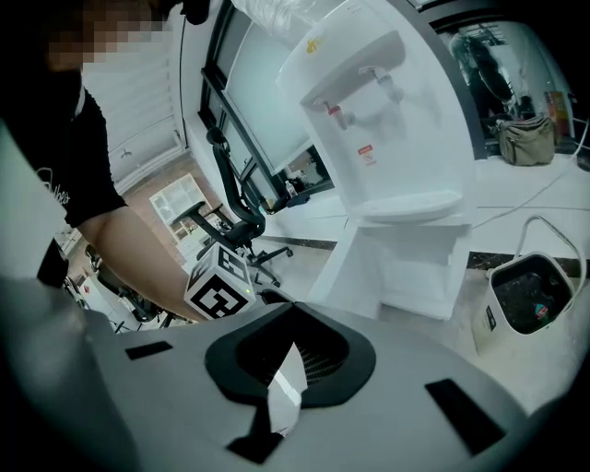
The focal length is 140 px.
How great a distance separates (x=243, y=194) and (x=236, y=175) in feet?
4.722

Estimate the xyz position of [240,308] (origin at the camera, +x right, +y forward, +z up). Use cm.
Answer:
(-6.7, 14.6, -8.8)

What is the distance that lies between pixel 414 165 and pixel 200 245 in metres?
3.322

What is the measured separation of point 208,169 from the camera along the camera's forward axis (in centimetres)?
219.9

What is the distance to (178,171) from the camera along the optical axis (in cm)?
233.6

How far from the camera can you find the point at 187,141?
225.3 centimetres

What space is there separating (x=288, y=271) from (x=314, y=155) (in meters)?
1.083

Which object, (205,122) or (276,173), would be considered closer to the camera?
(276,173)

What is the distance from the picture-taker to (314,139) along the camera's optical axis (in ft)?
0.958

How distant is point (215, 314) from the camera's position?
14.0 centimetres

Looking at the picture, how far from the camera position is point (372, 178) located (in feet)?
0.934

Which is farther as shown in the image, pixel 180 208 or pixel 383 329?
pixel 180 208

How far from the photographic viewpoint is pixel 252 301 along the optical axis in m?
0.149

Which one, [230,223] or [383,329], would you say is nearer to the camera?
[383,329]

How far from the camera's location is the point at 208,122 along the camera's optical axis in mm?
1816

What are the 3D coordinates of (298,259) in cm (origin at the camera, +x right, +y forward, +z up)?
(1.0, 123.4, -23.0)

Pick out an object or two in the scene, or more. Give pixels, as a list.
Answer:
- cabinet (432,267)

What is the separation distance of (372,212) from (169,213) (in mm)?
3457
